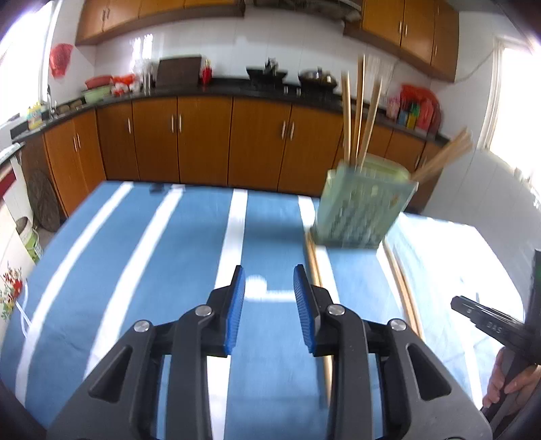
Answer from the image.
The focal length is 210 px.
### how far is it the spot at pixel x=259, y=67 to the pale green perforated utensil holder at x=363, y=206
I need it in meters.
1.779

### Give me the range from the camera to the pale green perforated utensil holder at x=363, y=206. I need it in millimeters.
280

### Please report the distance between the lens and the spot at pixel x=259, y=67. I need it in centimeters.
145.3

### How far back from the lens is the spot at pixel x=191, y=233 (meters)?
0.313

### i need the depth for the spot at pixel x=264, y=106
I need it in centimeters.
119.4

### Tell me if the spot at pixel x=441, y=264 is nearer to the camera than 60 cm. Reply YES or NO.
YES

